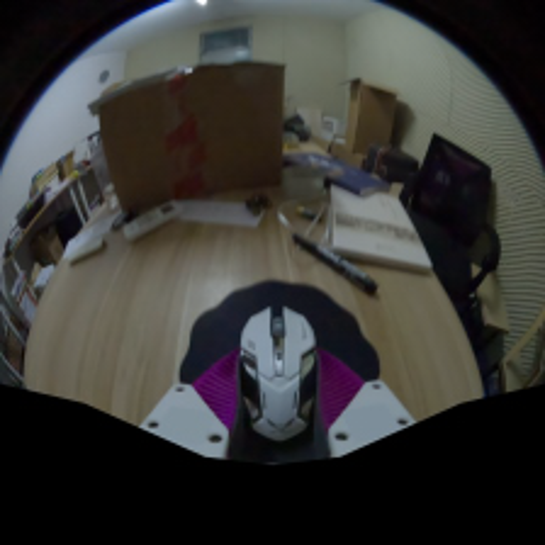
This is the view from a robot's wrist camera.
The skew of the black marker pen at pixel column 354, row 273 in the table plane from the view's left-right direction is 49°.
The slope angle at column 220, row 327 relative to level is 1°.
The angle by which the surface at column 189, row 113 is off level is 89°.
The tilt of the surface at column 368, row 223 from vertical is 89°.
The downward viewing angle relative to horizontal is 46°.
